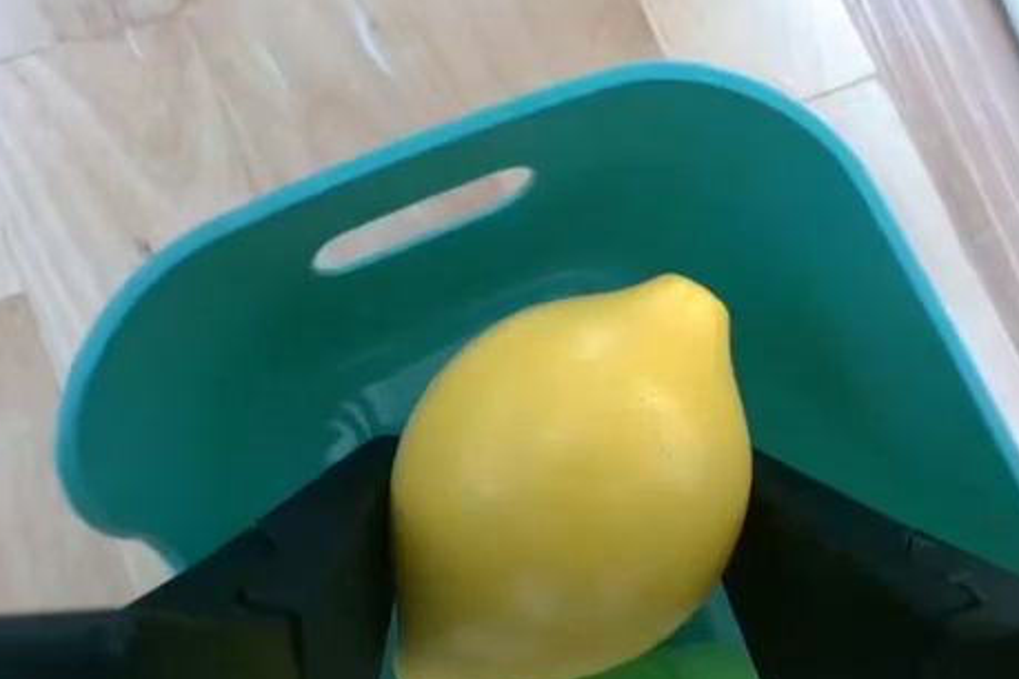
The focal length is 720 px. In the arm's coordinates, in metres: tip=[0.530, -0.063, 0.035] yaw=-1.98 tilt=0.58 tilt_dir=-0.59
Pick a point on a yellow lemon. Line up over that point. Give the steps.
Yellow lemon: pixel (573, 464)
Spot straight below the gripper: (569, 479)
Gap right in the image ~ -0.006 m
Gap up in the image ~ 0.001 m
Image right, in the arm's axes = (cos(yaw), sin(yaw)) = (cos(-1.98), sin(-1.98)) = (-0.398, -0.917)
Image up, in the arm's axes = (-sin(yaw), cos(yaw)) = (0.917, -0.398)
Move = gap right * image right + gap up * image up = -0.006 * (-0.398, -0.917) + 0.001 * (0.917, -0.398) = (0.003, 0.005) m
New position = tip + move = (0.530, -0.063) + (0.003, 0.005) = (0.533, -0.058) m
Length of the move = sqrt(0.003**2 + 0.005**2) = 0.006 m
Lined up already (within 0.02 m)? 0.006 < 0.02, so yes
